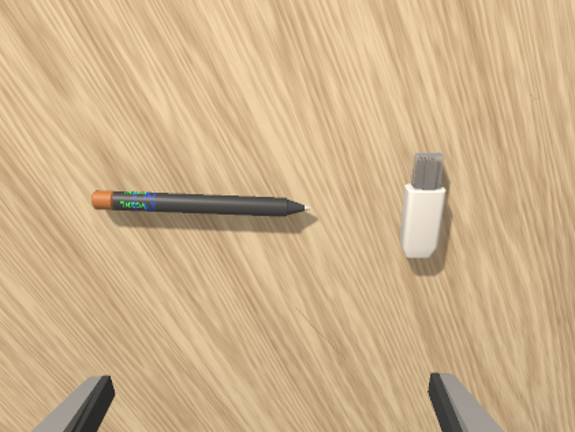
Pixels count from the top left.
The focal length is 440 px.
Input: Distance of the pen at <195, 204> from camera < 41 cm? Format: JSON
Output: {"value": true}
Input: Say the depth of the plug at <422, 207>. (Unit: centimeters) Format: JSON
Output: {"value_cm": 20.1}
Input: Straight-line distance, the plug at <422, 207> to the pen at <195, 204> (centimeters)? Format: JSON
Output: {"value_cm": 10.5}
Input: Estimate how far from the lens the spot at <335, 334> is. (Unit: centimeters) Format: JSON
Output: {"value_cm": 24.3}
